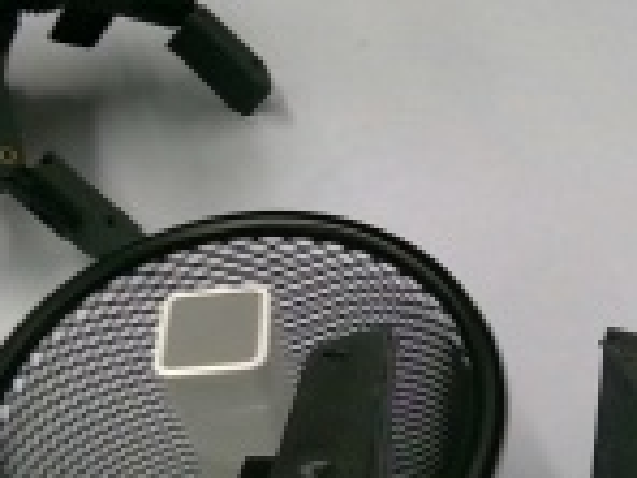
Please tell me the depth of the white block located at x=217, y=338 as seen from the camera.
The camera is 170 millimetres from the white block located at x=217, y=338.

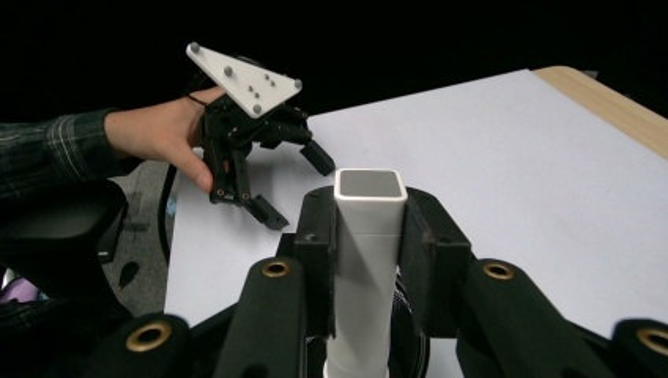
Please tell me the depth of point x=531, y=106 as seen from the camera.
The camera is 441 millimetres from point x=531, y=106.

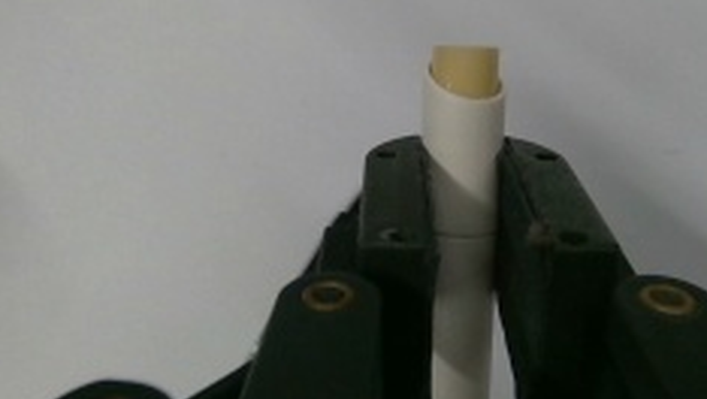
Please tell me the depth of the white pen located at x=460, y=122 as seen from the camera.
The camera is 90 millimetres from the white pen located at x=460, y=122.

